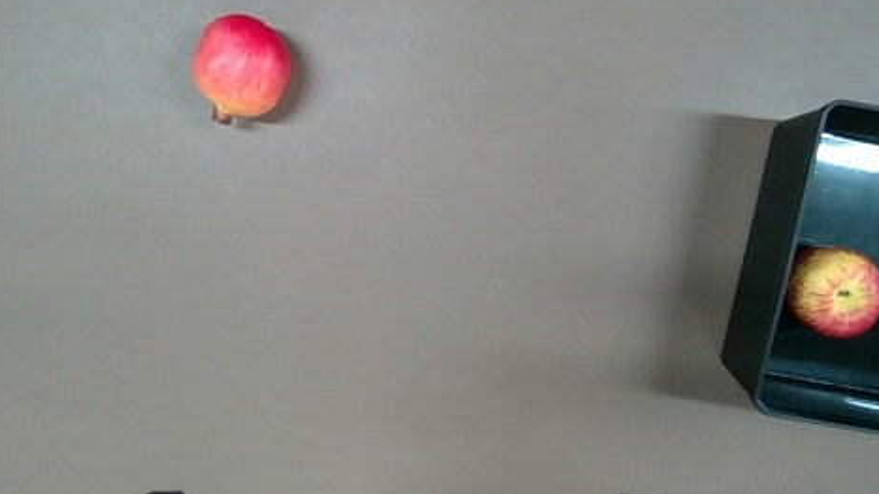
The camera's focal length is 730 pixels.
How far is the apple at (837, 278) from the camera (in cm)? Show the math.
Physical size ≈ 7.2 cm
Endpoints: (837, 247), (837, 336)
Apparent size = 336 - 247 = 89 px
Distance = focal length * physical size / apparent size = 730 * 7.2 / 89 = 59.1 cm
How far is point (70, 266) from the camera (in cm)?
65.7
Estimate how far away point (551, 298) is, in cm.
65.2
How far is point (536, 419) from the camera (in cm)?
66.9
